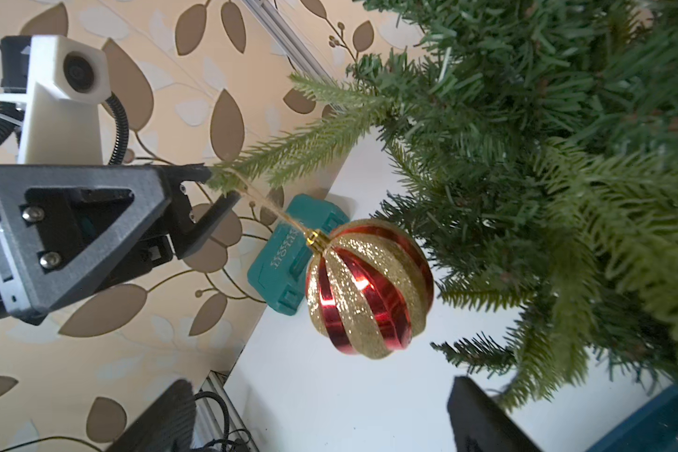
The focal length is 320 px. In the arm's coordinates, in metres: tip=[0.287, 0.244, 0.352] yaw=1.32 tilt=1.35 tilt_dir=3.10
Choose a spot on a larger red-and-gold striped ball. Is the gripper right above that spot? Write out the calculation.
Larger red-and-gold striped ball: pixel (368, 274)
Going straight down, the gripper lands: below the picture
Error right in the picture ≈ -0.001 m
Error up in the picture ≈ 0.069 m
Picture right, in the arm's axes = (cos(yaw), sin(yaw)) = (cos(1.32), sin(1.32)) = (0.248, 0.969)
Picture up, in the arm's axes = (-sin(yaw), cos(yaw)) = (-0.969, 0.248)
Move = error right · picture right + error up · picture up = -0.001 · (0.248, 0.969) + 0.069 · (-0.969, 0.248) = (-0.067, 0.016) m
Goal = tip + move = (0.287, 0.244) + (-0.067, 0.016) = (0.220, 0.260) m
Length of the move = √((-0.067)² + 0.016²) = 0.069 m
Lined up (within 0.02 m)? 0.069 ≥ 0.02, so no
